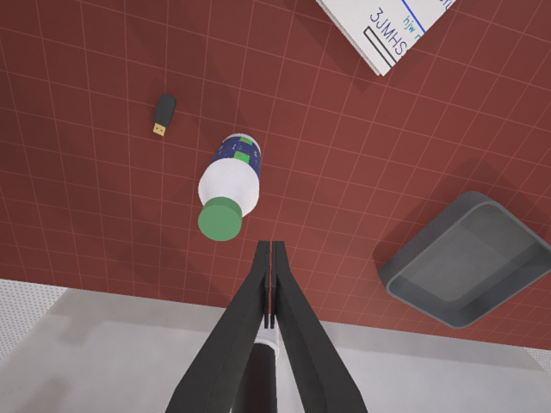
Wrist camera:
Question: Is the plug @ (164, 113) sitting left or right of the fingertips?
Answer: left

Question: In the left-right direction, how far is the bottle @ (229, 187) from the fingers? Give it in cm. Positive means left.
Answer: 3.3

Question: Please identify which of the tray @ (467, 261) and point (325, 301) is closest to the gripper fingertips.
Answer: point (325, 301)

